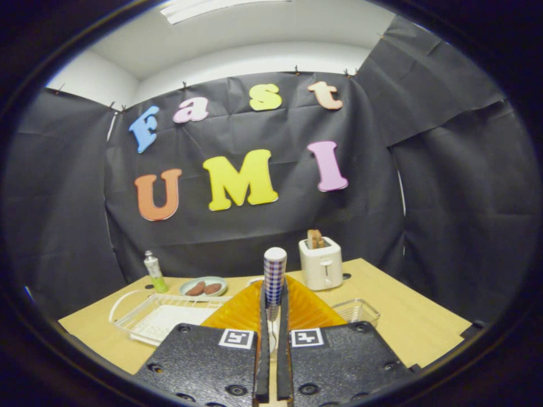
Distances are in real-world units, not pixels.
The spot at column 173, row 202 and the spot at column 251, row 85 are 37in apart.
From where the picture was taken, the spot at column 372, row 118 is about 34in away.
The actual distance between the spot at column 283, row 210 and the spot at column 372, row 118 is close to 33in.
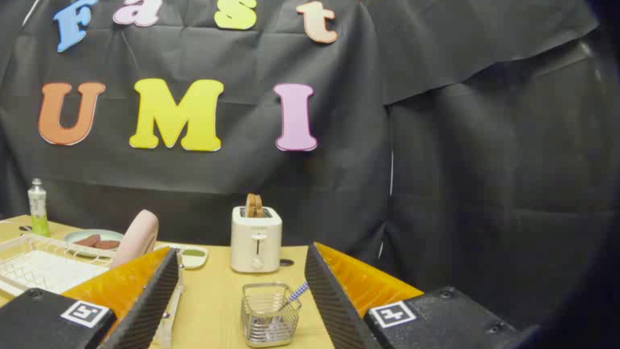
The spot at column 282, row 173 and the spot at column 267, row 26 are 29in apart.
From where the picture was taken, the spot at column 125, row 209 is about 30in away.
The actual distance between the spot at column 116, row 275 and the spot at column 446, row 37 is close to 40in.
